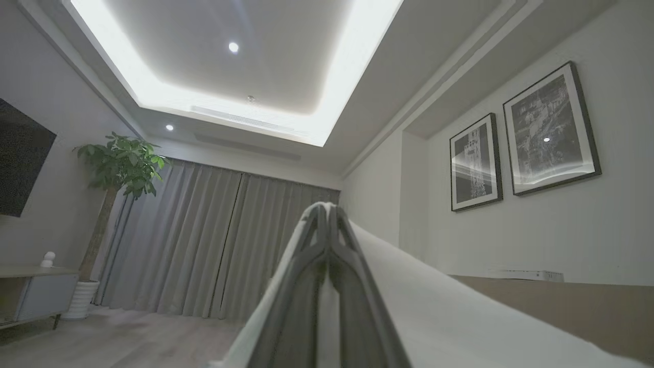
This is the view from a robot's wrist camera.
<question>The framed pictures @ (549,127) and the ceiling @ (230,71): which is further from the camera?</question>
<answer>the ceiling</answer>
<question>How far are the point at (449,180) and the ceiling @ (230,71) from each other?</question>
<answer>around 7.3 feet</answer>
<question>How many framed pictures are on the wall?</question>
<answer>There are two framed pictures on the wall.</answer>
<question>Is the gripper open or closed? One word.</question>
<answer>Closed</answer>
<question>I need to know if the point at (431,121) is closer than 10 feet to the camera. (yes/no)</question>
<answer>yes</answer>
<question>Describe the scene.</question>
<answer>A room is seen from a low angle, with long grey curtains across the far wall and a recessed ceiling lit by bright strips. A potted plant stands on the left near a low cabinet and a dark wall-mounted screen, while framed black-and-white pictures hang on the right wall. The gripper points forward in the middle, in front of a large white surface.</answer>
